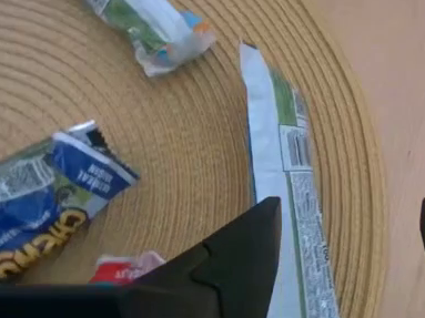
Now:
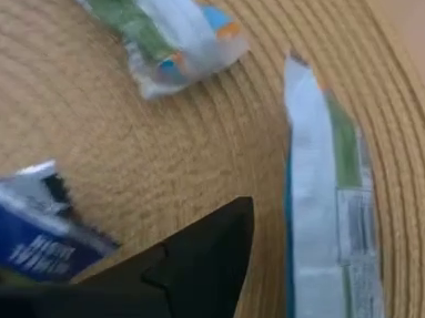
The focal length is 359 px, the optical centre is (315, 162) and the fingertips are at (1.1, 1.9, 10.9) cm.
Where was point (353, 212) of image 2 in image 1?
[291, 140]
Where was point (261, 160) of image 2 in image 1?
[231, 118]
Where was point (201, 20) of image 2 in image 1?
[181, 22]
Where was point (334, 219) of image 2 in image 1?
[278, 145]
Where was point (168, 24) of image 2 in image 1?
[159, 26]
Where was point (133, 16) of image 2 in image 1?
[136, 22]
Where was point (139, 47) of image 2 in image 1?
[141, 42]
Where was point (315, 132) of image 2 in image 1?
[263, 90]
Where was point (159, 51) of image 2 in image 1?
[155, 44]
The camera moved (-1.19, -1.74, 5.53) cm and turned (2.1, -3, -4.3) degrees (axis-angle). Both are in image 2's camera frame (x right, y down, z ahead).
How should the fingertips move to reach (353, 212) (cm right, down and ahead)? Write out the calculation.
Match in image 1: (291, 140)
Lens distortion: small
Without the rotation = (291, 140) rotated by (-2.1, 3, 4.3) degrees = (311, 152)
Shift in y = 152 − 212 = -60 px
Pixels from centre = 152 − 162 = -10 px
Depth = (focal length × move down − pixels from centre × move ahead) ÷ shift = (359 × (-1.74) − (-10) × 5.53) ÷ (-60) = (-624.66 − (-55.3)) ÷ (-60) = -569.36 ÷ (-60) = 9.5 cm
Right of the camera = (x − centre x) × depth ÷ focal length = (353 − 315) × 9.5 ÷ 359 = 1.0 cm
Down from the camera = (y − centre y) × depth ÷ focal length = (212 − 162) × 9.5 ÷ 359 = 1.3 cm
Offset = (right, down, depth) − fingertips = (1.0, 1.3, 9.5) − (1.1, 1.9, 10.9) = (-0.1, -0.6, -1.4) cm
Is that point where the fingertips would close? maybe
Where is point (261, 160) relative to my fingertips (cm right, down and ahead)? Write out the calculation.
Match in image 1: (231, 118)
Lens distortion: small
Without the rotation = (231, 118) rotated by (-2.1, 3, 4.3) degrees = (254, 126)
Shift in y = 126 − 160 = -34 px
Pixels from centre = 126 − 162 = -36 px
Depth = (focal length × move down − pixels from centre × move ahead) ÷ shift = (359 × (-1.74) − (-36) × 5.53) ÷ (-34) = (-624.66 − (-199.08)) ÷ (-34) = -425.58 ÷ (-34) = 12.5 cm
Right of the camera = (x − centre x) × depth ÷ focal length = (261 − 315) × 12.5 ÷ 359 = -1.9 cm
Down from the camera = (y − centre y) × depth ÷ focal length = (160 − 162) × 12.5 ÷ 359 = -0.1 cm
Offset = (right, down, depth) − fingertips = (-1.9, -0.1, 12.5) − (1.1, 1.9, 10.9) = (-3.0, -2.0, 1.6) cm
Is that point where the fingertips would close? no
